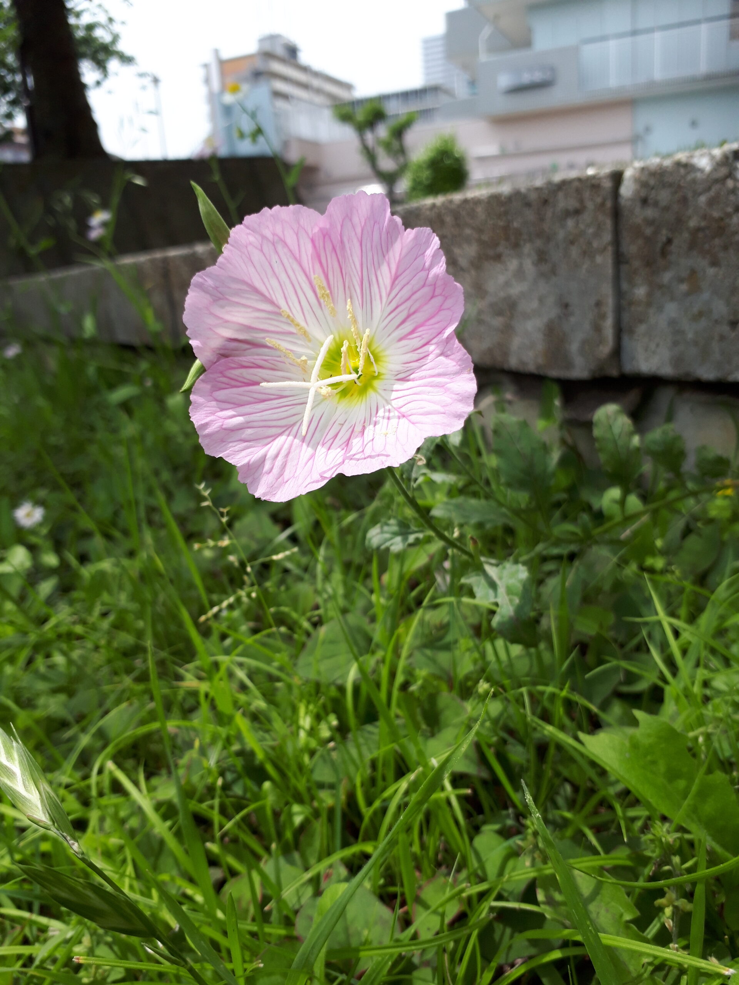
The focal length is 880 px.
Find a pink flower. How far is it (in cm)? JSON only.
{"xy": [326, 346], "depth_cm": 13.6}
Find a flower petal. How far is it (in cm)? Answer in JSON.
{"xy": [258, 287], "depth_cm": 14.7}
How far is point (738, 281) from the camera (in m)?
0.20
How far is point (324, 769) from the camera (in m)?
0.17
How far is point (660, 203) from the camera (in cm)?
20.6
